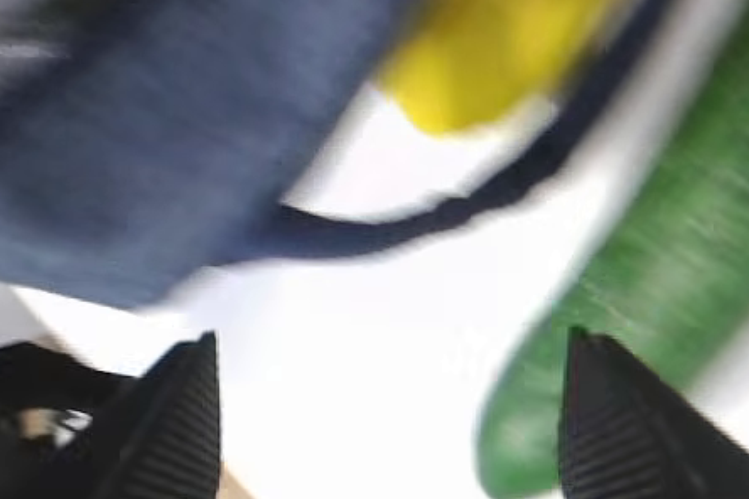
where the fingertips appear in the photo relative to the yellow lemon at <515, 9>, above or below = below
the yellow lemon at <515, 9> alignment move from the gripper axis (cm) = right 3 and up 4
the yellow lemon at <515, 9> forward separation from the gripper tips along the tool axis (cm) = 7
